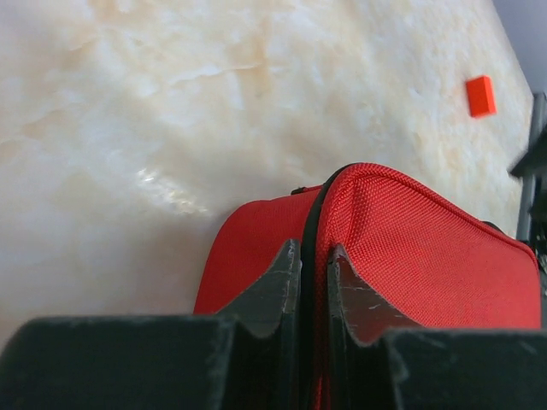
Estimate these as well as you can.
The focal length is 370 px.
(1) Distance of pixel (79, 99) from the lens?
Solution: 7.2 inches.
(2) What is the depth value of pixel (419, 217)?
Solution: 6.8 inches.
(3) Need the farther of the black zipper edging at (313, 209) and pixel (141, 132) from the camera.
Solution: Pixel (141, 132).
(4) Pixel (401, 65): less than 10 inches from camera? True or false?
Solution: False.
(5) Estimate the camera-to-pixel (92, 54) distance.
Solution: 7.5 inches.
